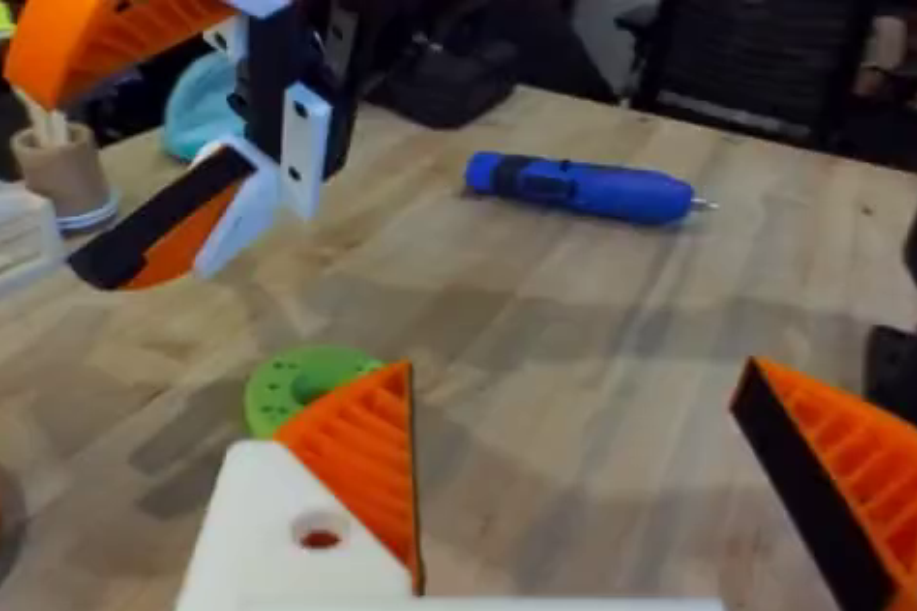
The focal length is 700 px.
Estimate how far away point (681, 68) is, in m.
1.723
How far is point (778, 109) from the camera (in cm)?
163.0
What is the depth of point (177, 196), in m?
0.288
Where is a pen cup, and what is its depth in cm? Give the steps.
Location: (64, 173)
Opposite edges: (21, 173), (98, 146)
Apparent size = √((98 − 21)² + (173 − 146)²) = 82 px
Actual size ≈ 6.0 cm
Distance = focal length × actual size ÷ apparent size = 700 × 6.0 ÷ 82 = 51.2 cm
